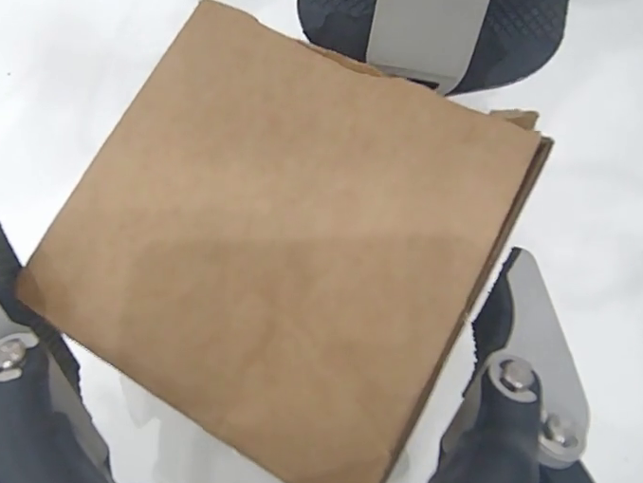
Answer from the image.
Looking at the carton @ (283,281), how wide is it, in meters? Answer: In reality, the carton @ (283,281) is 0.078m wide.
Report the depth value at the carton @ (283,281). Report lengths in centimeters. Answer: The estimated depth of the carton @ (283,281) from the camera is 8.2cm.
